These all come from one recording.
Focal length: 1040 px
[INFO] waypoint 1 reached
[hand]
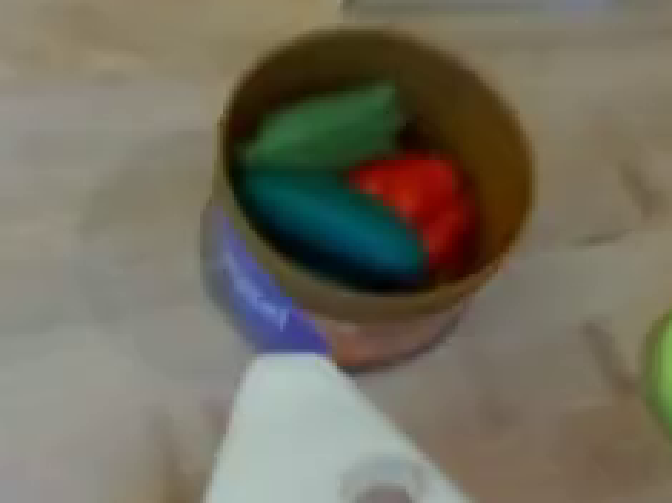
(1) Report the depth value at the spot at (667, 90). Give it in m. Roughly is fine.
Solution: 0.63
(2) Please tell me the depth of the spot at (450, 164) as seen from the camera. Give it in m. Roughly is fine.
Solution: 0.51
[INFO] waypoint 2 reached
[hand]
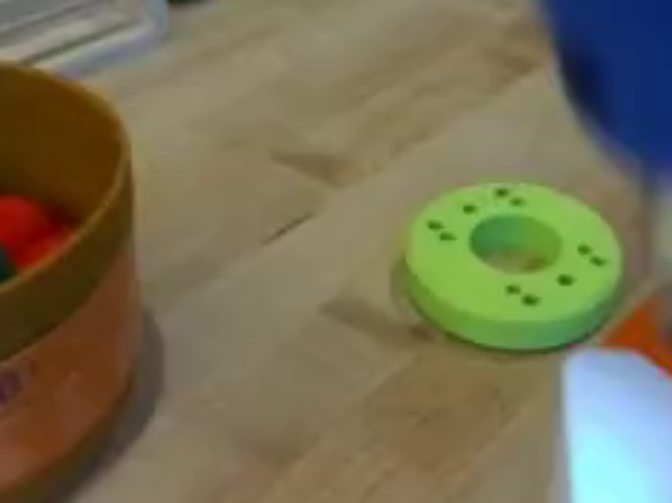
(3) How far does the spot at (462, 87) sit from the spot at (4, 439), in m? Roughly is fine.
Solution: 0.32
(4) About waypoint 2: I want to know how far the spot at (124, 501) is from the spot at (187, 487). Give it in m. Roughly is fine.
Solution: 0.02
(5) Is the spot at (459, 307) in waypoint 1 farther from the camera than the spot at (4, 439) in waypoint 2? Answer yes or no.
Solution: Yes
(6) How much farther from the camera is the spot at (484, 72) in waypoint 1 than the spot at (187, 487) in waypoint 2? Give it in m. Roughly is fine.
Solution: 0.25
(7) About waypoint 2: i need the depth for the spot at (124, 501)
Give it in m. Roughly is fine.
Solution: 0.35
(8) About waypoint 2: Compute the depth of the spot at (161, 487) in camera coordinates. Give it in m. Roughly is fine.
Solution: 0.35
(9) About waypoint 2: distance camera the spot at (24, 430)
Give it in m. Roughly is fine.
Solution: 0.31
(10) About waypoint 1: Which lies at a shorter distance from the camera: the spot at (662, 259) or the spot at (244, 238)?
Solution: spot at (244, 238)
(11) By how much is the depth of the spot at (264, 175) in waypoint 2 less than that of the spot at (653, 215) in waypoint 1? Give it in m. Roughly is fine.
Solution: 0.09
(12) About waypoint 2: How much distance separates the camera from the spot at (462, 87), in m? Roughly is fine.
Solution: 0.55
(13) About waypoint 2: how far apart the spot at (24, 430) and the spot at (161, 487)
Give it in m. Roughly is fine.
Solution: 0.06
